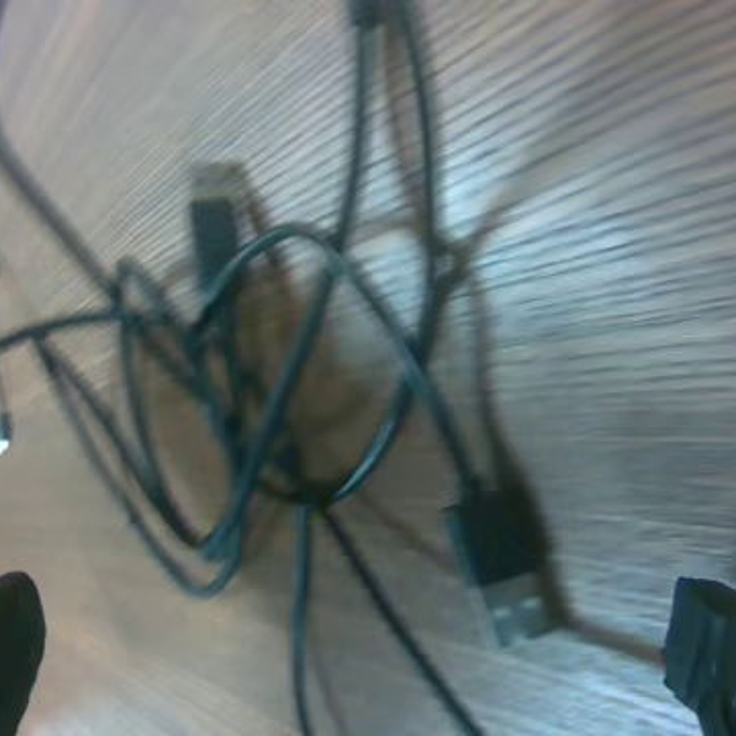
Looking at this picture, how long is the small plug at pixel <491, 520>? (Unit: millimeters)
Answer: 30 mm
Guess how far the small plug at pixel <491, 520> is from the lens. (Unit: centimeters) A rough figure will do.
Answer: 13 cm
